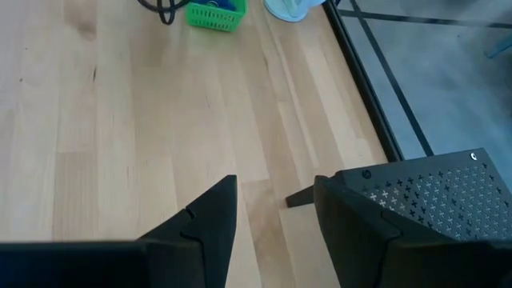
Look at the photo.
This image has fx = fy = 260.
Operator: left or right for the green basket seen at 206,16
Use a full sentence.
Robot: To bring the tool in line with the green basket seen at 206,16, nudge it left.
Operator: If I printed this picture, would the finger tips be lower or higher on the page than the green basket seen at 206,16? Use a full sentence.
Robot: The finger tips are lower in the picture.
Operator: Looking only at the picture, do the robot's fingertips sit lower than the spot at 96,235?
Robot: No.
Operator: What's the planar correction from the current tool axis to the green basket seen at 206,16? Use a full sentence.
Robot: Aligning the claw with the green basket seen at 206,16 in the end effector's frame takes 9.6 cm to the left and 10.3 cm up.
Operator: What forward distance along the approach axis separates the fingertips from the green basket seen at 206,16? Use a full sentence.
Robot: The forward offset of the green basket seen at 206,16 from the gripper's fingertips along the approach axis is 40.9 cm.
